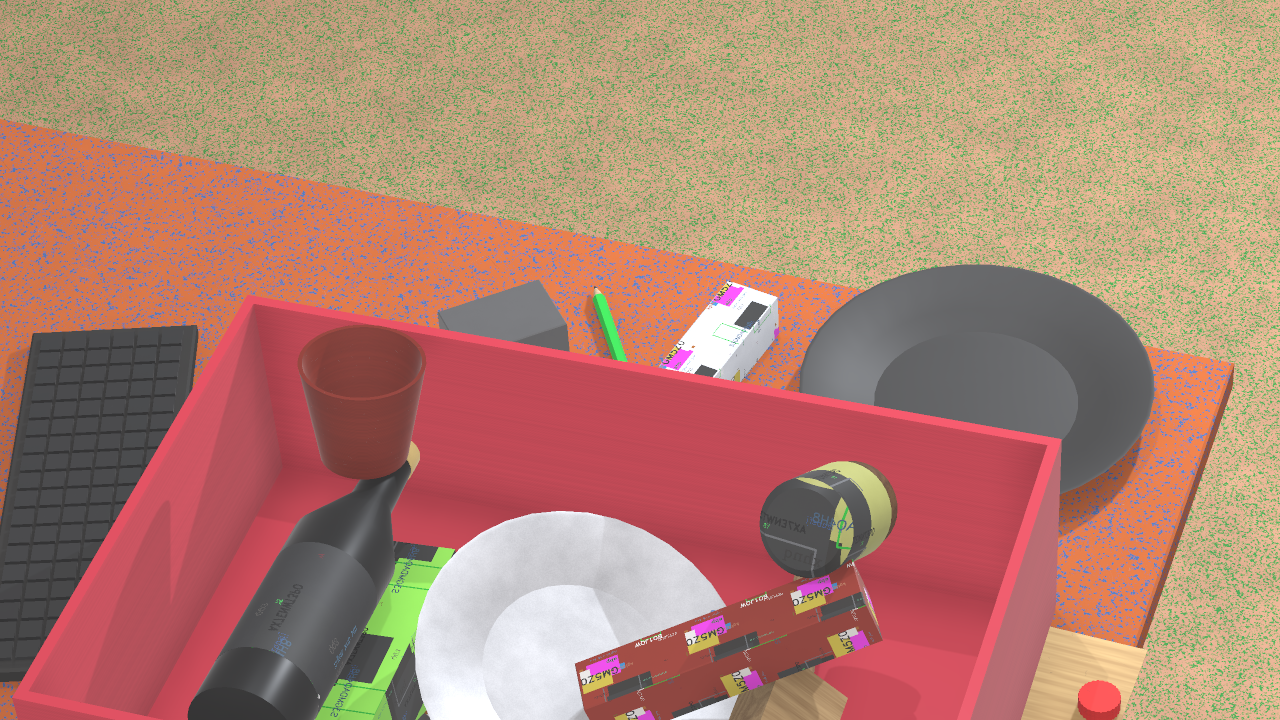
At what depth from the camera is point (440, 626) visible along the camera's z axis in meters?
2.353

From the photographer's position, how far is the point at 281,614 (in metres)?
2.308

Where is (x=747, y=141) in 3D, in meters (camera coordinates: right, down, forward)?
(0.118, -0.240, 3.837)

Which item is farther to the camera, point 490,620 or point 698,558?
point 698,558

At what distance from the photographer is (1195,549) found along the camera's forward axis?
3.352 metres

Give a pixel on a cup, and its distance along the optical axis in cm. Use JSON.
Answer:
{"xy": [362, 397], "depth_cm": 248.8}

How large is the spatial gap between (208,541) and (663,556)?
1.118 ft

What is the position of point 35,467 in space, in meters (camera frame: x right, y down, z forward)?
(-0.455, 0.081, 2.634)

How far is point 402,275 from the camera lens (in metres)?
2.795

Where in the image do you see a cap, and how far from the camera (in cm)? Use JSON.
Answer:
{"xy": [1099, 701], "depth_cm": 241.2}

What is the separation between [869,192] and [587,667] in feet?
4.930

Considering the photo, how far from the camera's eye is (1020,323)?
106.36 inches

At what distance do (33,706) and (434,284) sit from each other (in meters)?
0.641

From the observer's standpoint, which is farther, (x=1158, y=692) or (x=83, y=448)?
(x=1158, y=692)

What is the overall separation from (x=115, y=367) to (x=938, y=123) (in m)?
1.374

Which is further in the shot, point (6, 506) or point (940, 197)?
point (940, 197)

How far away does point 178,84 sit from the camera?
3.968 meters

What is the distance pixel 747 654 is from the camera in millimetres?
2303

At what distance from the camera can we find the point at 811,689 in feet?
7.666
